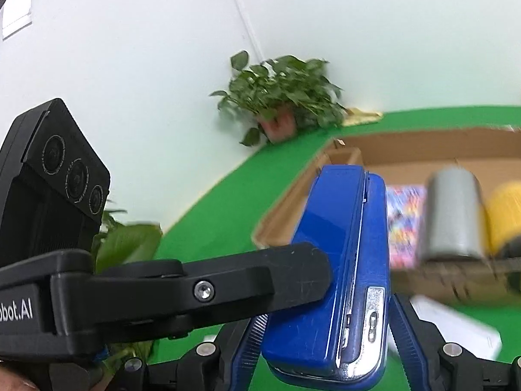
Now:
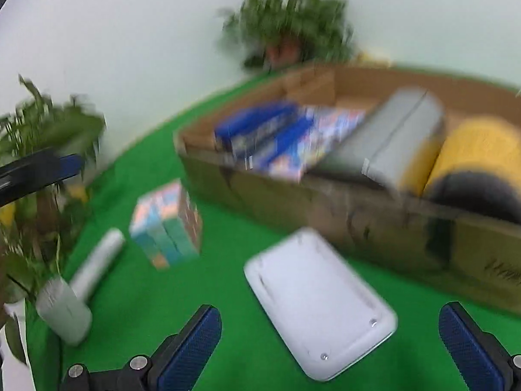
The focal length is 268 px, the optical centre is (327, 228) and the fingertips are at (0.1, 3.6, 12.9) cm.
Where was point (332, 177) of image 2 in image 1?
[438, 260]
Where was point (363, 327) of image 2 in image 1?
[486, 349]
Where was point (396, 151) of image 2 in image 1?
[468, 228]
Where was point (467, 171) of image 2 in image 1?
[519, 235]
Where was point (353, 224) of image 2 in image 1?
[456, 286]
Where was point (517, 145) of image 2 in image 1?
out of view
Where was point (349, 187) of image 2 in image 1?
[455, 265]
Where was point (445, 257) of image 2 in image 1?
[518, 290]
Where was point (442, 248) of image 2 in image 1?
[514, 285]
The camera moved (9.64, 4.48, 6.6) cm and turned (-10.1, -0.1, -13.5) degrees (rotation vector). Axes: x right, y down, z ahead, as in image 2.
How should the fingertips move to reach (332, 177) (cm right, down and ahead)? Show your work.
Same point in image 1: (438, 260)
Lens distortion: too large to triangulate
Depth by eye ≈ 17.3 cm
Right of the camera = (x - centre x) · depth / focal length = (332 - 327) · 17.3 / 268 = 0.3 cm
Down from the camera = (y - centre y) · depth / focal length = (177 - 228) · 17.3 / 268 = -3.3 cm
From the fingertips = (right, down, depth) - fingertips = (0.3, -3.3, 17.3) - (0.1, 3.6, 12.9) = (0.2, -6.9, 4.4) cm
Between the fingers? no
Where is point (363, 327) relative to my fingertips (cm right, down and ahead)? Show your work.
Same point in image 1: (486, 349)
Lens distortion: too large to triangulate
Depth by eye ≈ 14.9 cm
Right of the camera ≈ 2.1 cm
Down from the camera ≈ 5.8 cm
From the fingertips = (right, down, depth) - fingertips = (2.1, 5.8, 14.9) - (0.1, 3.6, 12.9) = (2.0, 2.2, 2.0) cm
Between the fingers? no
